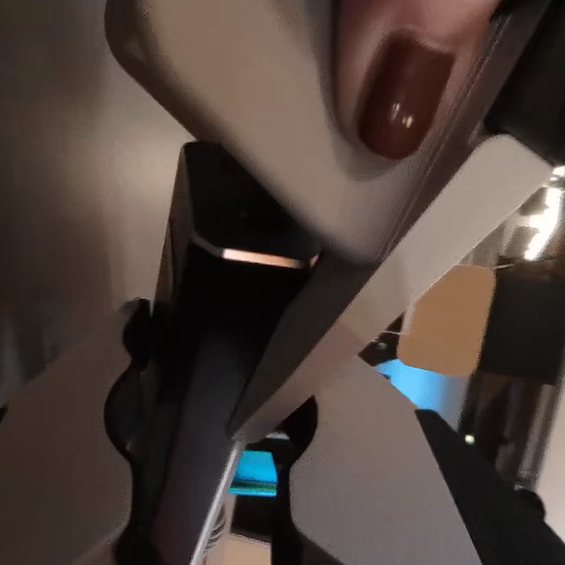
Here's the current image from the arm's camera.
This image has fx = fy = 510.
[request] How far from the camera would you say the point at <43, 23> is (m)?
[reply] Around 0.112 m.
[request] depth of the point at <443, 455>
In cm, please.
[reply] Around 8.6 cm.
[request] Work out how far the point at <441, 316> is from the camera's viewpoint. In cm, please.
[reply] 170.1 cm.
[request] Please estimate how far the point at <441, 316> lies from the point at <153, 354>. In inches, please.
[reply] About 65.6 in.
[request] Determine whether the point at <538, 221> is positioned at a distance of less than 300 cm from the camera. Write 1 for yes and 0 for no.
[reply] 1
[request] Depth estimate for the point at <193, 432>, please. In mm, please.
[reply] The depth is 109 mm.
